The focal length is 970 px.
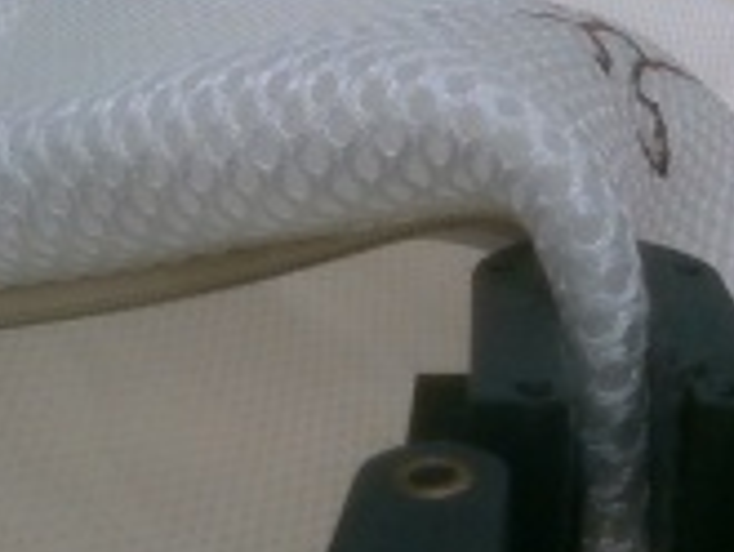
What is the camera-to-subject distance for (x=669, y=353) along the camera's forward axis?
3.17 inches

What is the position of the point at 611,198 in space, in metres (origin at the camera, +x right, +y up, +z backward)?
(0.023, 0.007, -0.089)

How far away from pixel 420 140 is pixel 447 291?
0.615ft

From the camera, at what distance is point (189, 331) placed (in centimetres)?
26.4

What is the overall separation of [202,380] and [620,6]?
0.222 m

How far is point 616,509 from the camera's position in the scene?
8.7 centimetres

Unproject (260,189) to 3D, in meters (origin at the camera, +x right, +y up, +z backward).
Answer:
(-0.010, 0.008, -0.096)

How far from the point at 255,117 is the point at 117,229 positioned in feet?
0.062

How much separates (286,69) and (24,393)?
18.0 centimetres

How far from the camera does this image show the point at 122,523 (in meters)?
0.233

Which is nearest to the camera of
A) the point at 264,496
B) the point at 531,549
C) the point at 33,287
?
the point at 531,549

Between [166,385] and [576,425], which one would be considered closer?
[576,425]

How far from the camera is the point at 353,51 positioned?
0.313 feet

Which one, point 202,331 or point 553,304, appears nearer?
point 553,304

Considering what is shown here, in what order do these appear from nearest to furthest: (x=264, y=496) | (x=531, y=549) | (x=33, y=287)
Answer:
1. (x=531, y=549)
2. (x=33, y=287)
3. (x=264, y=496)

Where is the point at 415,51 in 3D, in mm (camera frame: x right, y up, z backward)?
(5, 22, -94)

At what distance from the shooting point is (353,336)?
0.878ft

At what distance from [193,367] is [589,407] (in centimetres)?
18.4

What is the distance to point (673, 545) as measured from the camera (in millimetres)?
76

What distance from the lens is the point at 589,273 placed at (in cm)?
8.7

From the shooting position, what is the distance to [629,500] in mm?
87

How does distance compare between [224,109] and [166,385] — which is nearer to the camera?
[224,109]

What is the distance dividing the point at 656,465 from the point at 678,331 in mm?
12
